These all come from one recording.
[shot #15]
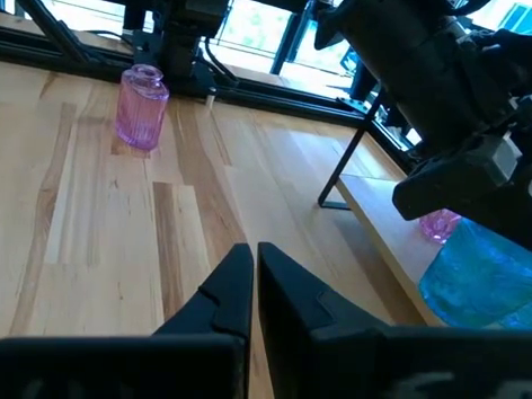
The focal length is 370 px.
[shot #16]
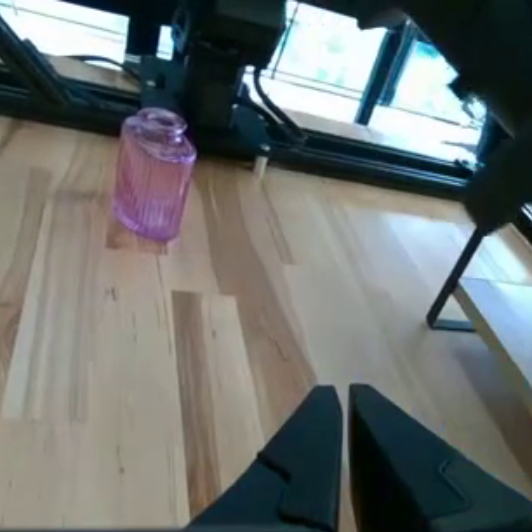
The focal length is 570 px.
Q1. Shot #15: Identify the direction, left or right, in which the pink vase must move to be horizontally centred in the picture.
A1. Right.

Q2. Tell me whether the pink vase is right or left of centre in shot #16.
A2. Left.

